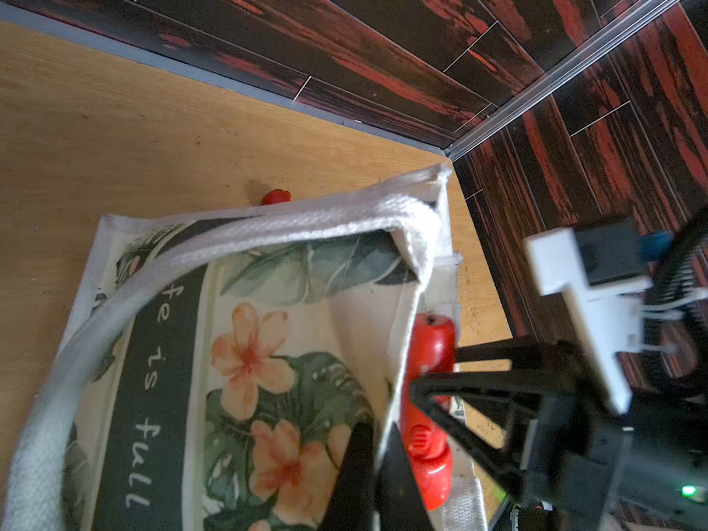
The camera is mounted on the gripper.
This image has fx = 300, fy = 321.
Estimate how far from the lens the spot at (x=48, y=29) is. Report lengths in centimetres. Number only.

32.0

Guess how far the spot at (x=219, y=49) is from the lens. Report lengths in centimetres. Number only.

40.1

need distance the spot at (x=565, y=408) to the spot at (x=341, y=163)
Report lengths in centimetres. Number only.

49.6

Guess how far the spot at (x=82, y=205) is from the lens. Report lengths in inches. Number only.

11.5

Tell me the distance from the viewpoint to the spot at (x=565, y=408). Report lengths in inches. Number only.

5.6

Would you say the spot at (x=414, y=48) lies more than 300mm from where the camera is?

Yes

